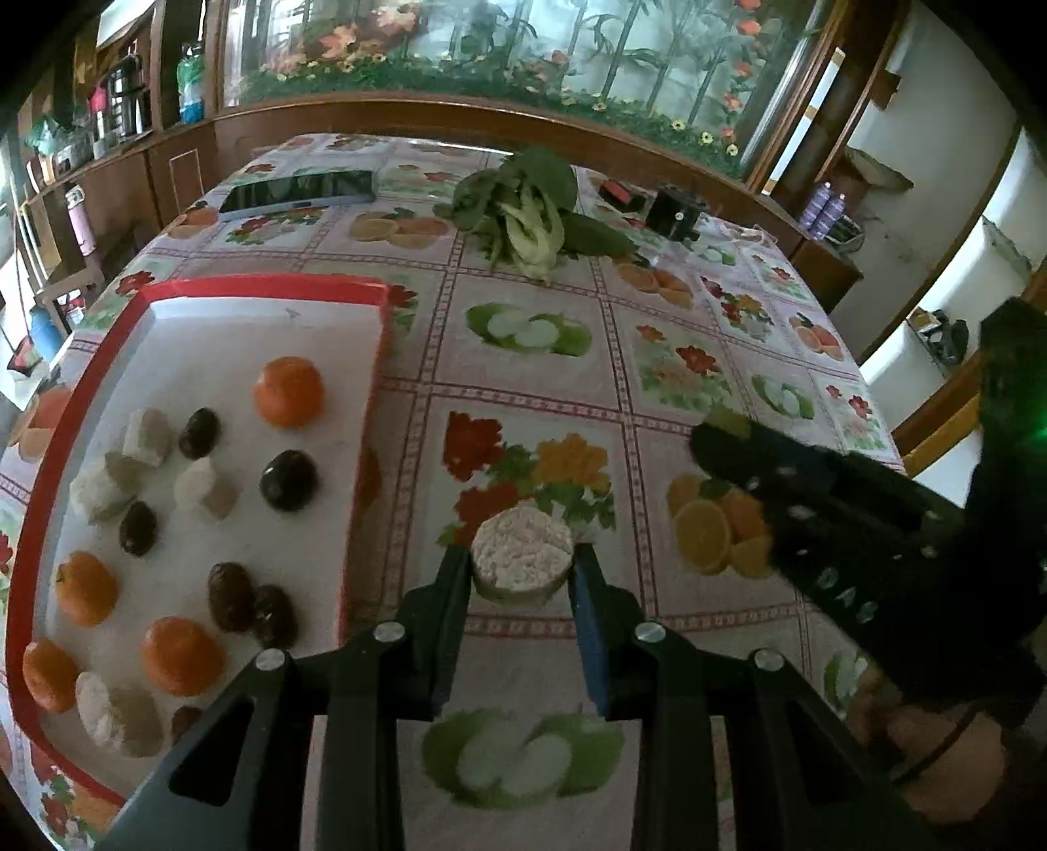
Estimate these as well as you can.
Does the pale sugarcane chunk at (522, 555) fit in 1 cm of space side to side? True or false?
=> false
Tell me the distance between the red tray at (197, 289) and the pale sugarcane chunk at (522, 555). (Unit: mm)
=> roughly 262 mm
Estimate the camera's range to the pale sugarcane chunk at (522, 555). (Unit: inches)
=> I'd estimate 4.2 in.
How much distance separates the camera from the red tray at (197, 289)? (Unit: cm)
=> Close to 18.5 cm.
